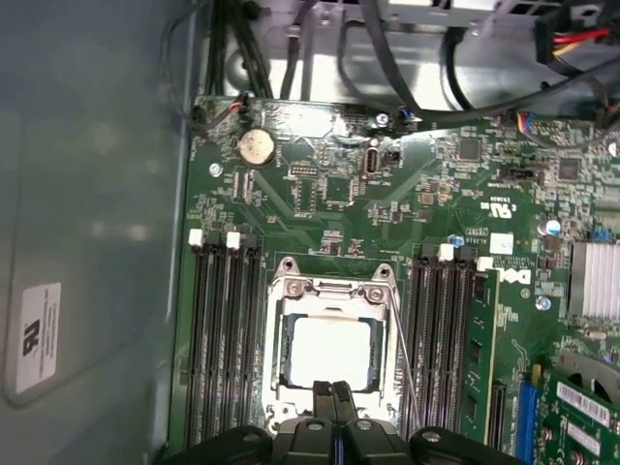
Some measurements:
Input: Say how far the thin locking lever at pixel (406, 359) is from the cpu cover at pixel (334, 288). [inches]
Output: 2.3 inches
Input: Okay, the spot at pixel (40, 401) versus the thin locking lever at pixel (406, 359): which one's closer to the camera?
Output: The spot at pixel (40, 401)
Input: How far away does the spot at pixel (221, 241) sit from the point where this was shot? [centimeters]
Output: 20.9 centimeters
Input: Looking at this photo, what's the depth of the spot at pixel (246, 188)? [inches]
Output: 8.8 inches
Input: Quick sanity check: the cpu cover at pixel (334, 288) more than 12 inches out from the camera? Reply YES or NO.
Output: NO
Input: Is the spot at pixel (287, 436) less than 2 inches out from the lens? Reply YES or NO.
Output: NO
